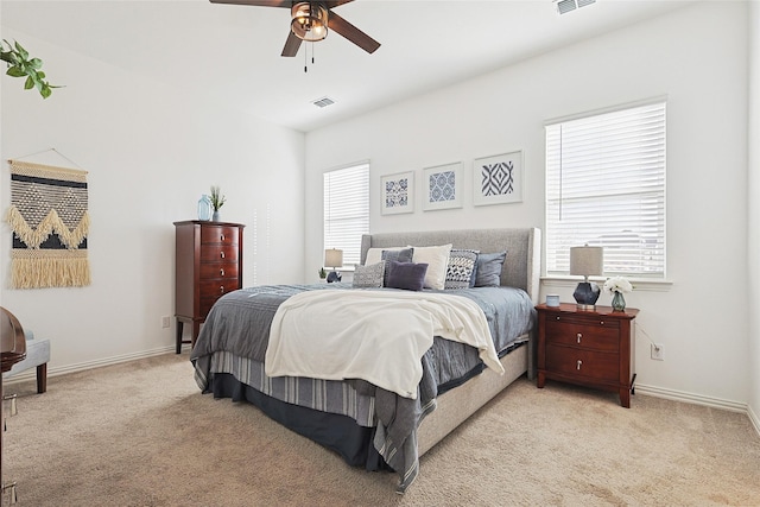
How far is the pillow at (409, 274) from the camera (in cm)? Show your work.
Edge pixels: (387, 276), (425, 276)
Actual size ≈ 32.1 cm
Apparent size = 425 - 387 = 38 px
Focal length ≈ 380 px
Distance = focal length · actual size / apparent size = 380 · 32.1 / 38 = 321.0 cm
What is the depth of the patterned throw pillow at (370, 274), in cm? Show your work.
Edge pixels: (353, 274), (384, 274)
Actual size ≈ 27.8 cm
Apparent size = 384 - 353 = 31 px
Distance = focal length · actual size / apparent size = 380 · 27.8 / 31 = 340.8 cm
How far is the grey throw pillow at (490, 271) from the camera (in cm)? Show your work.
Edge pixels: (490, 253), (490, 287)
Actual size ≈ 30.9 cm
Apparent size = 287 - 253 = 34 px
Distance = focal length · actual size / apparent size = 380 · 30.9 / 34 = 345.4 cm
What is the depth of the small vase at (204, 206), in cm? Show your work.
Edge pixels: (204, 194), (204, 220)
Actual size ≈ 29.7 cm
Apparent size = 220 - 194 = 26 px
Distance = focal length · actual size / apparent size = 380 · 29.7 / 26 = 434.1 cm
